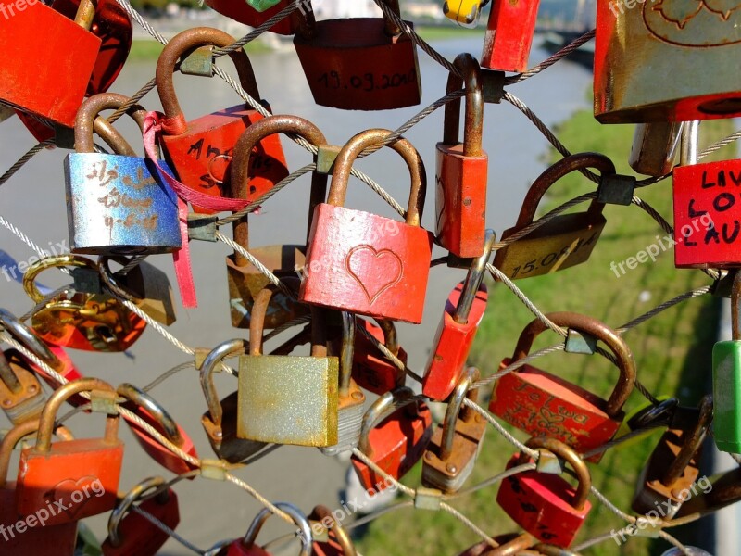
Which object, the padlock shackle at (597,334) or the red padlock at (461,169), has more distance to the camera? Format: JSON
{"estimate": "padlock shackle"}

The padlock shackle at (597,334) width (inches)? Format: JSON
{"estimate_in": 1.4}

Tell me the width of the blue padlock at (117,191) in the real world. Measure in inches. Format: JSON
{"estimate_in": 1.4}

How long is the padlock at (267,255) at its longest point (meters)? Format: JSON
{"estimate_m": 0.078}

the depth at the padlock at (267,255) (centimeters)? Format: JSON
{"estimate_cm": 32.5}

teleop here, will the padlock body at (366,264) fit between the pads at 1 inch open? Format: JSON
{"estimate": false}

